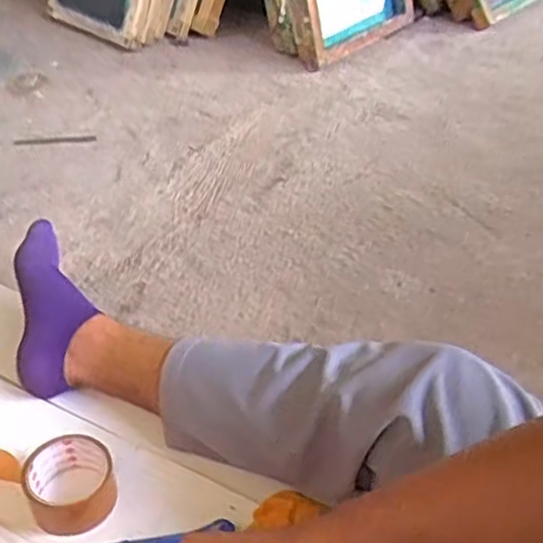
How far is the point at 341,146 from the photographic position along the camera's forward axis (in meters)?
1.249

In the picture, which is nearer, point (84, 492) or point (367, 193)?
point (84, 492)

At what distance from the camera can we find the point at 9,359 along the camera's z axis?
83.0cm

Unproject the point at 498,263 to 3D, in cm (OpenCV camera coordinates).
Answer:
(32.4, -1.0, 101.3)

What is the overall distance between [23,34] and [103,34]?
0.649ft

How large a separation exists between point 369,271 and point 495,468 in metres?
0.570

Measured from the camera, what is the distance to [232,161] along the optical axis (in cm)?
120.2

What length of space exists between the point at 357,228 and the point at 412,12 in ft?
2.784

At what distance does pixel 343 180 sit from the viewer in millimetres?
1192

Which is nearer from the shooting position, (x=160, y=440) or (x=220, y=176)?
(x=160, y=440)

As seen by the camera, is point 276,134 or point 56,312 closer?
point 56,312

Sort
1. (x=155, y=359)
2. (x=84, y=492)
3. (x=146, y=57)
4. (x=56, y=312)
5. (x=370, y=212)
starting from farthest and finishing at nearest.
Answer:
(x=146, y=57) → (x=370, y=212) → (x=56, y=312) → (x=155, y=359) → (x=84, y=492)

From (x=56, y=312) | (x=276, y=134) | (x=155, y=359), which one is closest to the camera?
(x=155, y=359)

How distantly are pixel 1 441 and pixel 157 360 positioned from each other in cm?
19.2

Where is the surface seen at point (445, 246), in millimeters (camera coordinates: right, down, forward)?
(259, -37, 1059)

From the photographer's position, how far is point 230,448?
71.9 cm

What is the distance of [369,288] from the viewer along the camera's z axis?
3.221 ft

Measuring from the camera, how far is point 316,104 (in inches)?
53.38

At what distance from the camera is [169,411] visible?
75.2 cm

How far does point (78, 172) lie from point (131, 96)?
10.97 inches

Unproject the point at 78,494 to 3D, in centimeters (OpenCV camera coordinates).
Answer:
(-19.6, 22.7, 68.9)

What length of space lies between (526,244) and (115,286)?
0.600 meters

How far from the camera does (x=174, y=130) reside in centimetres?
131.3
